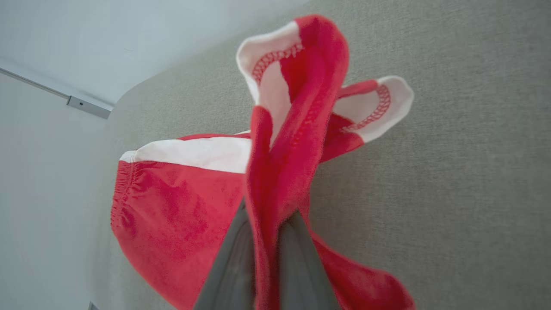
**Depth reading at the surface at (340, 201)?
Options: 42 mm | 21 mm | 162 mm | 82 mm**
162 mm

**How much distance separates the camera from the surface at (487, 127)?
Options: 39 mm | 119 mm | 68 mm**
119 mm

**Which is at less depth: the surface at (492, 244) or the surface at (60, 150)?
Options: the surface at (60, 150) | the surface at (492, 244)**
the surface at (492, 244)

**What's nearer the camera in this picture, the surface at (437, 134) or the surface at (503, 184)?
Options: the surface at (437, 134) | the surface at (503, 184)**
the surface at (503, 184)

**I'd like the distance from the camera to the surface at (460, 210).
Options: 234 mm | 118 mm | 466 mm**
118 mm

